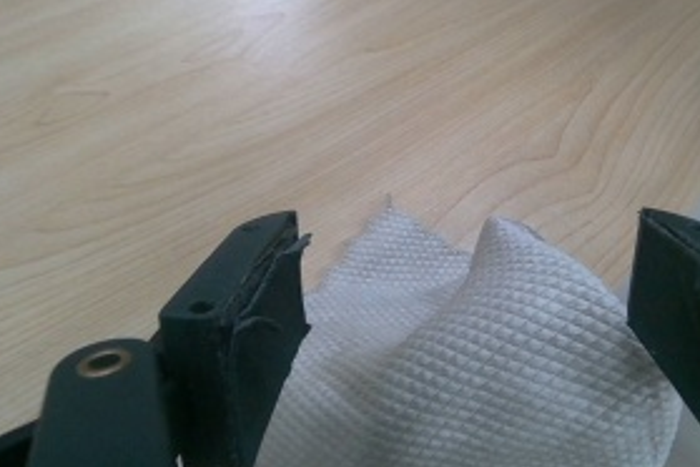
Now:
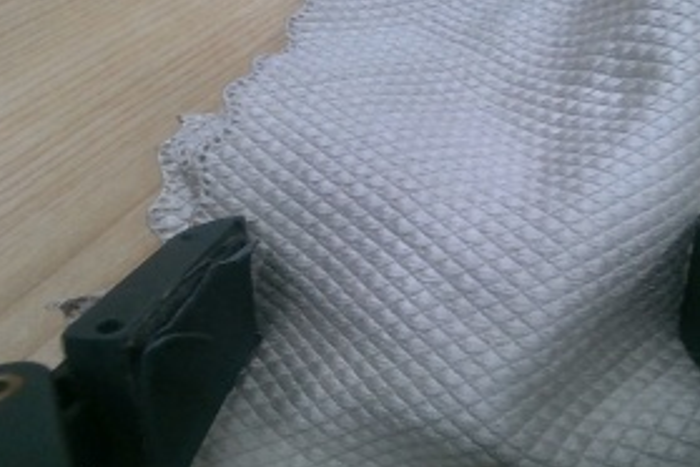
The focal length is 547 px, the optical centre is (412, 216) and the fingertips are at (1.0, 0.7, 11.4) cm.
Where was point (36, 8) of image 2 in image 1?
[154, 265]
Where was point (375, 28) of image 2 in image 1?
[376, 285]
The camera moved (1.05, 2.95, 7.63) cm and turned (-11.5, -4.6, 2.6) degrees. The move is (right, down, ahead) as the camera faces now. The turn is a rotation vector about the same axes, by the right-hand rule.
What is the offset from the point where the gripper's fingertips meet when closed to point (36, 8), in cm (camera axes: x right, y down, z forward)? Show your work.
In image 1: (154, 265)
Lens distortion: small
Corrected for the turn = (154, 265) rotated by (11.5, 4.6, -2.6) degrees = (206, 165)
Parallax in x = 206 - 36 = 170 px
Pixels from centre = 206 - 412 = -206 px
Depth = (focal length * move right - pixels from centre * move ahead) / parallax = (547 * 1.05 - (-206) * 7.63) / 170 = (574.35 - (-1571.78)) / 170 = 2146.13 / 170 = 12.6 cm
Right of the camera = (x - centre x) * depth / focal length = (36 - 412) * 12.6 / 547 = -8.7 cm
Down from the camera = (y - centre y) * depth / focal length = (8 - 216) * 12.6 / 547 = -4.8 cm
Offset = (right, down, depth) - fingertips = (-8.7, -4.8, 12.6) - (1.0, 0.7, 11.4) = (-9.7, -5.5, 1.2) cm
Would closing now pinch that exact spot? no
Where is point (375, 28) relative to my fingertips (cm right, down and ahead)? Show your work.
In image 1: (376, 285)
Lens distortion: small
Corrected for the turn = (376, 285) rotated by (11.5, 4.6, -2.6) degrees = (421, 175)
Parallax in y = 175 - 28 = 147 px
Pixels from centre = 175 - 216 = -41 px
Depth = (focal length * move down - pixels from centre * move ahead) / parallax = (547 * 2.95 - (-41) * 7.63) / 147 = (1613.65 - (-312.83)) / 147 = 1926.48 / 147 = 13.1 cm
Right of the camera = (x - centre x) * depth / focal length = (375 - 412) * 13.1 / 547 = -0.9 cm
Down from the camera = (y - centre y) * depth / focal length = (28 - 216) * 13.1 / 547 = -4.5 cm
Offset = (right, down, depth) - fingertips = (-0.9, -4.5, 13.1) - (1.0, 0.7, 11.4) = (-1.9, -5.2, 1.7) cm
Would closing now pinch that exact spot? no
